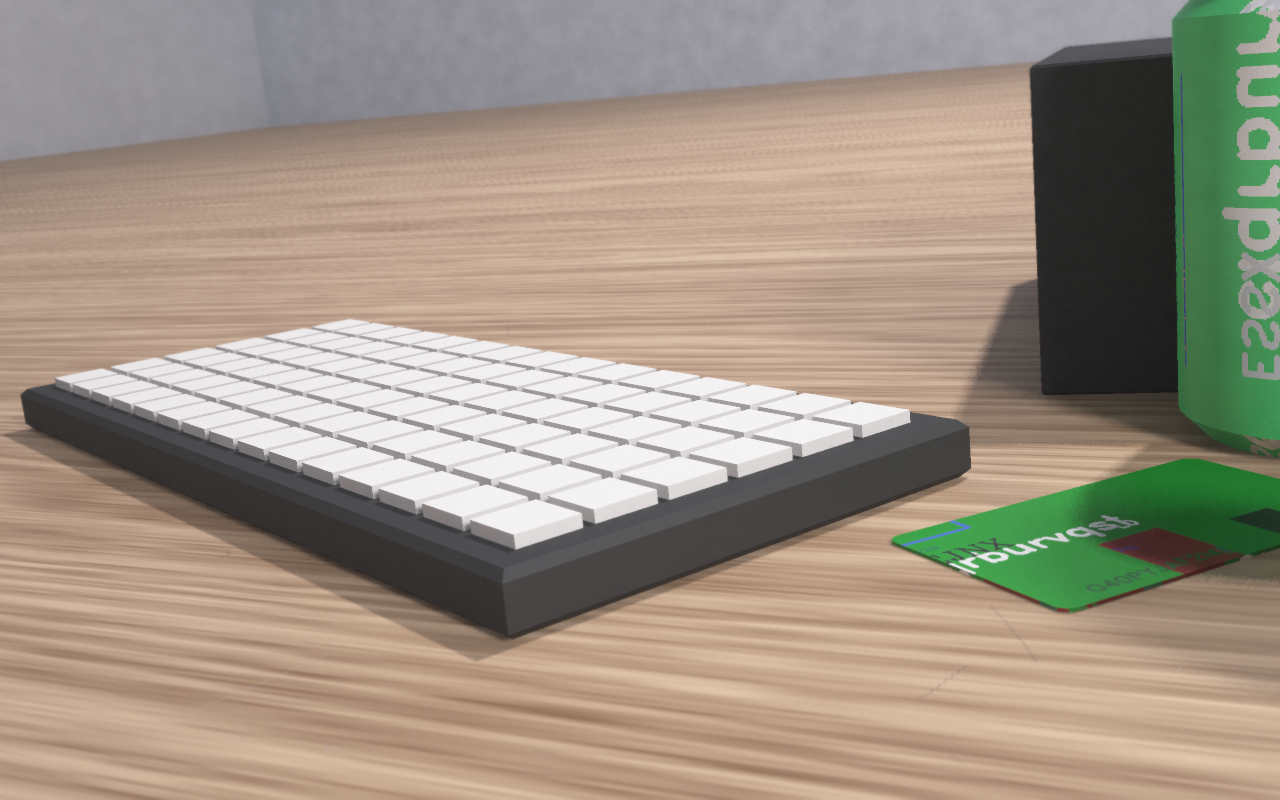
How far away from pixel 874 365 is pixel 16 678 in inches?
11.15

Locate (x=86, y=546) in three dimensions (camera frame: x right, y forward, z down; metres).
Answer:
(-0.135, 0.367, 0.036)

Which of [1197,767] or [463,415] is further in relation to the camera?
[463,415]

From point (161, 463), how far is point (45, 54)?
406.8 cm

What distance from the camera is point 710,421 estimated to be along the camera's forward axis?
35.9cm

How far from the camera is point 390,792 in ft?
0.736

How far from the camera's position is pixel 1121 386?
415 millimetres

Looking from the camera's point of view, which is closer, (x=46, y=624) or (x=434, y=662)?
(x=434, y=662)

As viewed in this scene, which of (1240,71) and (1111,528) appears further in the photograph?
(1240,71)

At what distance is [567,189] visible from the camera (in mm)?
1281

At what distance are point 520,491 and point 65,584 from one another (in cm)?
10.8

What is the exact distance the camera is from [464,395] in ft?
1.363

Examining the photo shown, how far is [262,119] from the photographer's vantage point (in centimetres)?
484.6

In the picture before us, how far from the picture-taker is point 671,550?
0.299 m

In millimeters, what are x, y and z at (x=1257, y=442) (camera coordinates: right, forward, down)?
(141, 343, 10)

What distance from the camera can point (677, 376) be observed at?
413 mm
